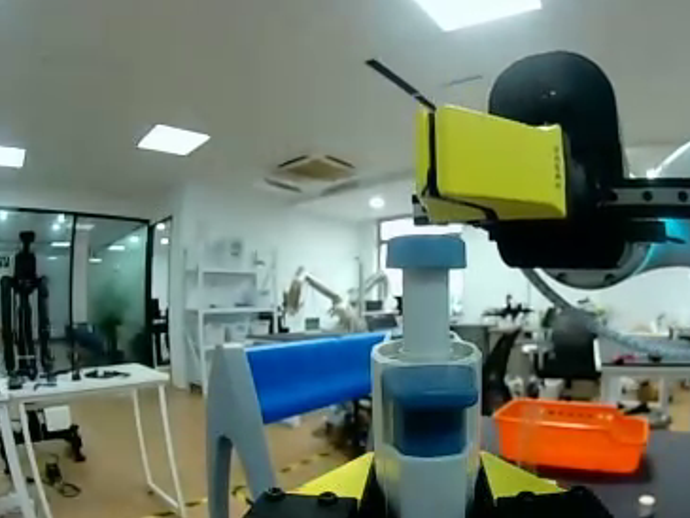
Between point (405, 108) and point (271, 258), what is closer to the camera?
point (405, 108)

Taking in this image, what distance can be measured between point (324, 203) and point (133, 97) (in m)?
3.38

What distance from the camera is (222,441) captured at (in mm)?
322

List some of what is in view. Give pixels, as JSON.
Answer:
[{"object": "plunger", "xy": [424, 256]}]

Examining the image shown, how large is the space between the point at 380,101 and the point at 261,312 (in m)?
3.25

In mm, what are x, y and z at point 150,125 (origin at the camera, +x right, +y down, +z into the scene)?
(-1828, -1244, 3254)

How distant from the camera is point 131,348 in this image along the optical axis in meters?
5.31

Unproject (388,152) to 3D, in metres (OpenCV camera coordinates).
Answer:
(0.426, -1.129, 4.121)

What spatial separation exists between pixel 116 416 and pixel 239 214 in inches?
117.07

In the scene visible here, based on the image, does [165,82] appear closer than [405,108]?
Yes

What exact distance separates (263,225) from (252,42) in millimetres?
3417

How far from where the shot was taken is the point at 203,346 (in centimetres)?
440.8

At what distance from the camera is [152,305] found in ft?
18.39

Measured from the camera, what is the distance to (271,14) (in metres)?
1.98

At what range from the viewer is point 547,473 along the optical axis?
558mm

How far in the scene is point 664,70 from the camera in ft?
6.18

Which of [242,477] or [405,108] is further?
[405,108]

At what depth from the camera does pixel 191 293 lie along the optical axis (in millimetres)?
4705
